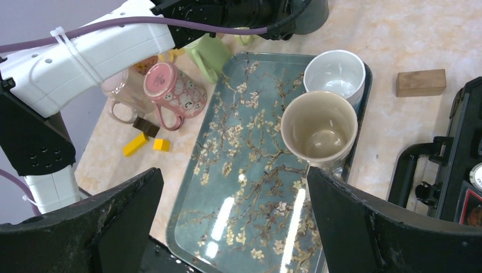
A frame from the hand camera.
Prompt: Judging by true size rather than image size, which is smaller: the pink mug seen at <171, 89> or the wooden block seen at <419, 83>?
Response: The wooden block

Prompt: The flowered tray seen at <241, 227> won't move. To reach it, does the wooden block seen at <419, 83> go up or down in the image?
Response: Down

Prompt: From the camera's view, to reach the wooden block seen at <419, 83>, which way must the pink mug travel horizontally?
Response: Right

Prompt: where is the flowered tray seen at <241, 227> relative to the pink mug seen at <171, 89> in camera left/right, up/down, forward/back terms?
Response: 13.7 cm right, 25.8 cm down, 2.7 cm back

